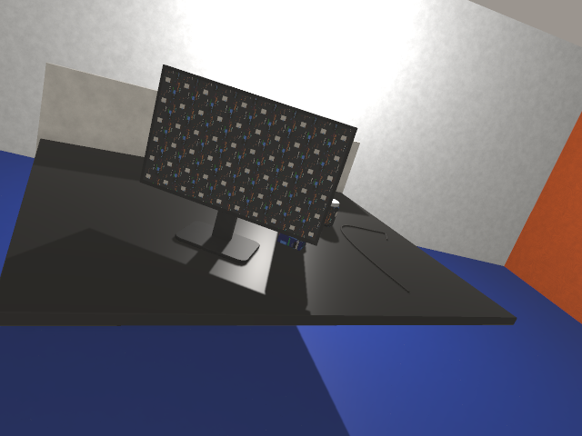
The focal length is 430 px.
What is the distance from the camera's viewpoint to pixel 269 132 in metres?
1.15

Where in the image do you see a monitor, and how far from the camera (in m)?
(243,162), 1.189 m

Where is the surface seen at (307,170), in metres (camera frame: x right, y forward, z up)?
(0.045, 1.160, 0.128)

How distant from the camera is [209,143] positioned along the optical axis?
1.19 m

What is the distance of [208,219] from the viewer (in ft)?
4.65

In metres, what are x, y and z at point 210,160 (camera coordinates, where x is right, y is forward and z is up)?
(-0.224, 1.206, 0.161)

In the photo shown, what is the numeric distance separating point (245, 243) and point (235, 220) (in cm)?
8.7

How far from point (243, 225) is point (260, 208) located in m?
0.26

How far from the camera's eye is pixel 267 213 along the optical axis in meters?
1.21

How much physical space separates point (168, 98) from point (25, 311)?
663 mm

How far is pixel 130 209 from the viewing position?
1.30m

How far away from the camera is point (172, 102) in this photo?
3.887 feet

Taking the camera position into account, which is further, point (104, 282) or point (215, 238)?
point (215, 238)

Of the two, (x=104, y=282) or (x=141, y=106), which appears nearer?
(x=104, y=282)

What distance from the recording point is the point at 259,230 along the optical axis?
1.46 meters

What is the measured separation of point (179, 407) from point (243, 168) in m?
1.14

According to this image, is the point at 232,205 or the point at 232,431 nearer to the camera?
the point at 232,205

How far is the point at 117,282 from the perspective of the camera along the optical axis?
3.032 feet
